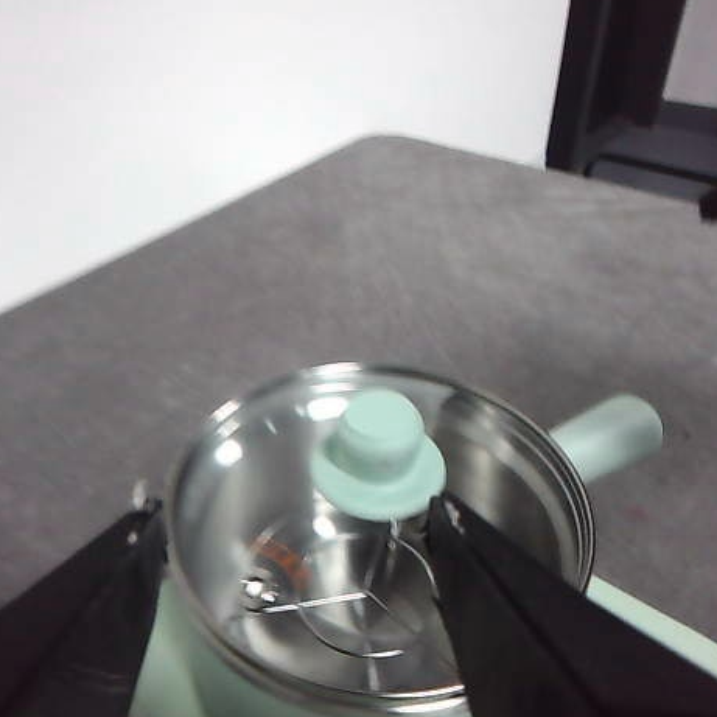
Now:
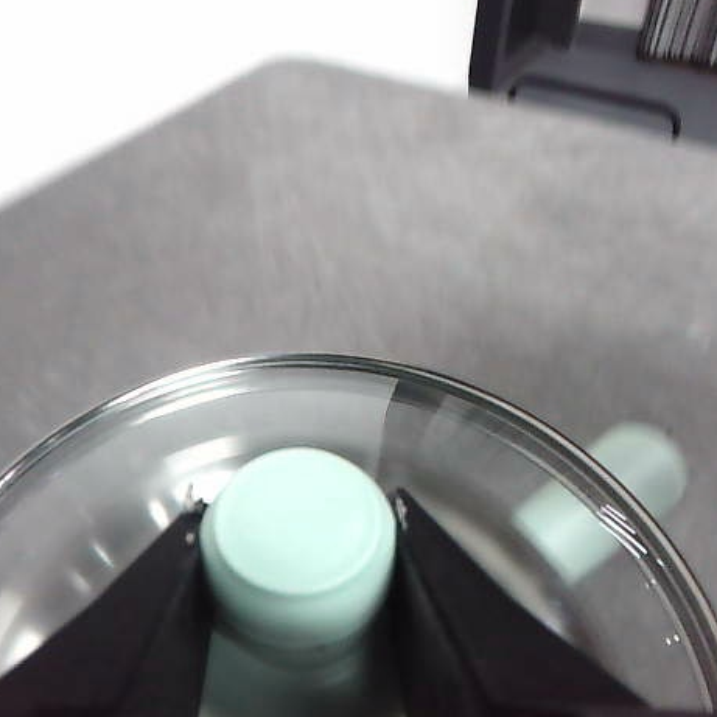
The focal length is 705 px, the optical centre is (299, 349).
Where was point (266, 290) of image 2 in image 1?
[355, 313]
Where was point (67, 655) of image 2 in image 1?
on the gripper
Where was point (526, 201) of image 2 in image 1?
[581, 254]
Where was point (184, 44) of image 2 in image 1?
[295, 121]
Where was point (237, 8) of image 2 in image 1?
[340, 93]
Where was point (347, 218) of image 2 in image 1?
[425, 262]
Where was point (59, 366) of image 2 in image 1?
[192, 361]
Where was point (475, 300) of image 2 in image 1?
[529, 329]
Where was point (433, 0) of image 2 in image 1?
[512, 87]
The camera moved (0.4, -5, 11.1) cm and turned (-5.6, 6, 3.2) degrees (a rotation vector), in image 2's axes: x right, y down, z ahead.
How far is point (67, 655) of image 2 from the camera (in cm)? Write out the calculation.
Match in image 1: it moves with the camera, so can't triangulate
Depth: about 7.6 cm
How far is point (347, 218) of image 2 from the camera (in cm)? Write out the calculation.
Match in image 1: (425, 262)
Lens distortion: small
Without the rotation = (425, 262) rotated by (5.6, -6, -3.2) degrees = (344, 188)
Shift in y = 188 - 218 = -30 px
Pixels from centre = 188 - 349 = -161 px
Depth = (focal length * move down - pixels from centre * move ahead) / shift = (705 * (-5) - (-161) * 11.1) / (-30) = (-3525 - (-1787.1)) / (-30) = -1737.9 / (-30) = 57.9 cm
